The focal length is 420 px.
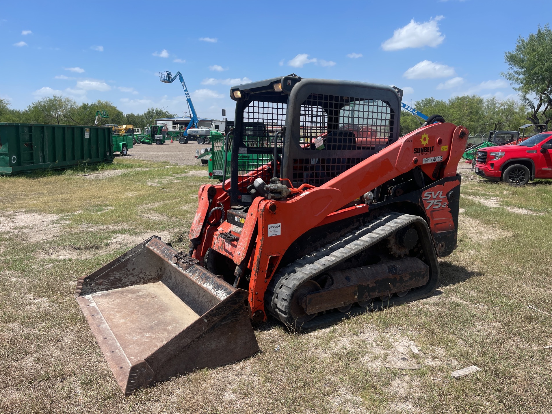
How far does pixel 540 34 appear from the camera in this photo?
3105 centimetres

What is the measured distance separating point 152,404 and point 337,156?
2.87 meters

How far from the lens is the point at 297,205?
12.7 feet

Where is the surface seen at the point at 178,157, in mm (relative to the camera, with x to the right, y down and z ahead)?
(-6431, -3313, 27927)

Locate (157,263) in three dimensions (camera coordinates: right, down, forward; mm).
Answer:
(-1381, 651, 4905)

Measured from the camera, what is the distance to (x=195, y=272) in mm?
4008

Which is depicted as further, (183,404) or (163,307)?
(163,307)

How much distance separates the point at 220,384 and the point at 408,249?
2.63m

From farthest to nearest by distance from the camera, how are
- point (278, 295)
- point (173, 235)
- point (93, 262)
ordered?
point (173, 235) > point (93, 262) > point (278, 295)

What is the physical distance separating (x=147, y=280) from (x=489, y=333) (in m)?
3.63

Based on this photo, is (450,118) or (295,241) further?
(450,118)

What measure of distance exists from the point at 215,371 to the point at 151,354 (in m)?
0.55

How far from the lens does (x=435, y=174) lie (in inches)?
204

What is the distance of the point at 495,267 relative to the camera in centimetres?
586

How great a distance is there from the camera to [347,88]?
4.36m

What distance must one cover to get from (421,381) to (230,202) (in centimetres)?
281

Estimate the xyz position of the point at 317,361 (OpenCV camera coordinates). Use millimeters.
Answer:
(340, 1254, 3431)

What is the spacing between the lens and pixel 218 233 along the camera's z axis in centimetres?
458

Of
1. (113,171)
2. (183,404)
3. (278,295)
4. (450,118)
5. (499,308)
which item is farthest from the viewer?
(450,118)

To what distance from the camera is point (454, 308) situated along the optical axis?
448cm

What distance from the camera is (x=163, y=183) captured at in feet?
47.9

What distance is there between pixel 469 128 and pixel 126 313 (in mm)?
57886

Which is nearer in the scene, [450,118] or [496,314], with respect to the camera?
[496,314]
